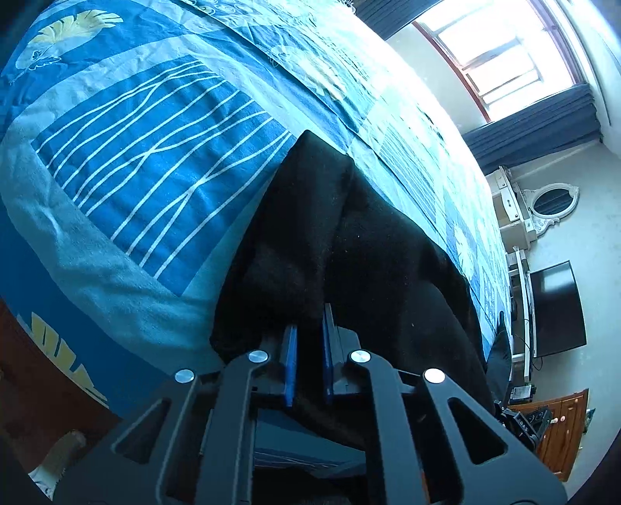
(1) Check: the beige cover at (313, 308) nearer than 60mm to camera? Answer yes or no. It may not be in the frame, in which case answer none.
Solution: none
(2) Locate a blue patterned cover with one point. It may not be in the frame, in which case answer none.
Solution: (155, 163)
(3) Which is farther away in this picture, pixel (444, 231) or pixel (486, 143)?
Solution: pixel (486, 143)
